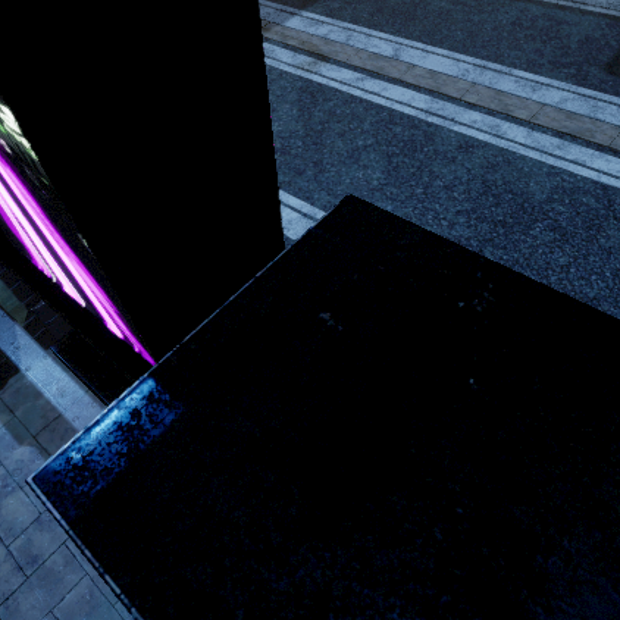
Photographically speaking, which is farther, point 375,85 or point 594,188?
point 375,85

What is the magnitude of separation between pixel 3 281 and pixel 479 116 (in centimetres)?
770

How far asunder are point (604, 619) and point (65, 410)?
18.5 feet

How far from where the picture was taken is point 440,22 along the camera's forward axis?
10.6 metres

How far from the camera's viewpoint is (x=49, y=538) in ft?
14.4

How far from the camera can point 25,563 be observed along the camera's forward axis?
4233 millimetres

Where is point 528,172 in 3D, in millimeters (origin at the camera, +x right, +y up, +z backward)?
(3219, 2019, -7503)

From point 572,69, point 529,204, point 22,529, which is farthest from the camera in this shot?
point 572,69

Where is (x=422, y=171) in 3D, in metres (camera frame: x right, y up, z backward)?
(1.70, 2.12, -7.64)

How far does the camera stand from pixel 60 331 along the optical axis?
18.8 ft

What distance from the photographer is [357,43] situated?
1030 cm

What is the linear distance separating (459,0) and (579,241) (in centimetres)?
745

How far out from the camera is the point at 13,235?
7.64 ft

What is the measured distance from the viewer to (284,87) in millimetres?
9371

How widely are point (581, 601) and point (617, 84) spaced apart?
405 inches

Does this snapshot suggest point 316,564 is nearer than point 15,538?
Yes

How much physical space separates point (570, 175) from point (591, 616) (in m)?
7.84

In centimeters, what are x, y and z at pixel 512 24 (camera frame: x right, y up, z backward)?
(402, 574, -1035)

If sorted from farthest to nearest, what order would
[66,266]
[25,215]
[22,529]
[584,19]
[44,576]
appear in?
1. [584,19]
2. [22,529]
3. [44,576]
4. [66,266]
5. [25,215]

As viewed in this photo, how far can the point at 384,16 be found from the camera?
35.8ft

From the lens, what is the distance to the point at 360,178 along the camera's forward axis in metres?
7.60

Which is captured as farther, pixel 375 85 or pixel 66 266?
pixel 375 85

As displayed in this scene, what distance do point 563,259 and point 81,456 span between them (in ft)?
21.9
